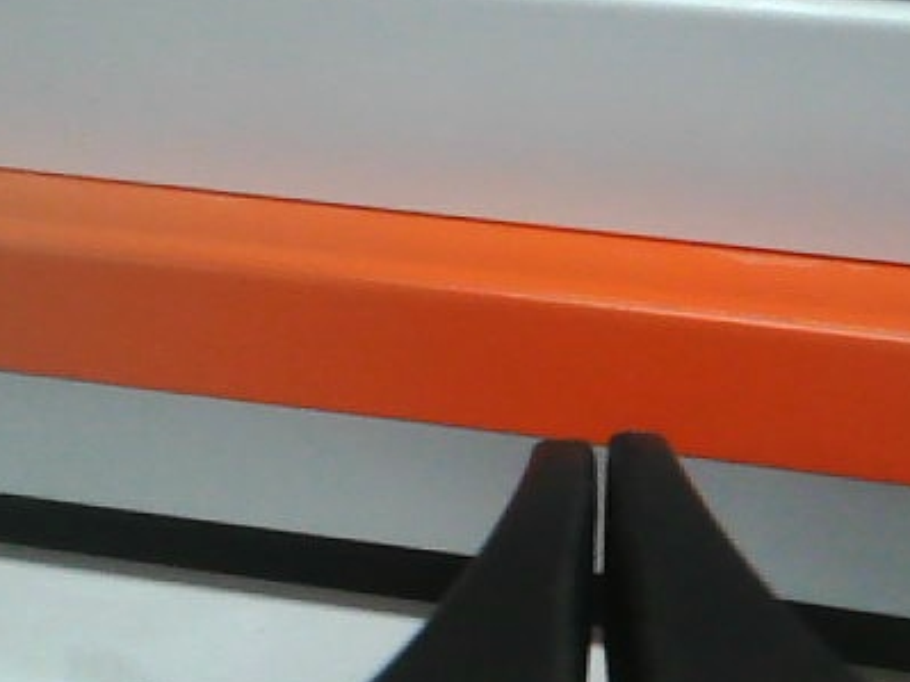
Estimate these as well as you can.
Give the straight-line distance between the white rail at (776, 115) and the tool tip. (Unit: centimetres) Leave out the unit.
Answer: 7.5
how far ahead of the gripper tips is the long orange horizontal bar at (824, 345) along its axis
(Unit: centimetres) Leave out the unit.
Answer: 4.0
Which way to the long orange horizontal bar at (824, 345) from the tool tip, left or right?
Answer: right
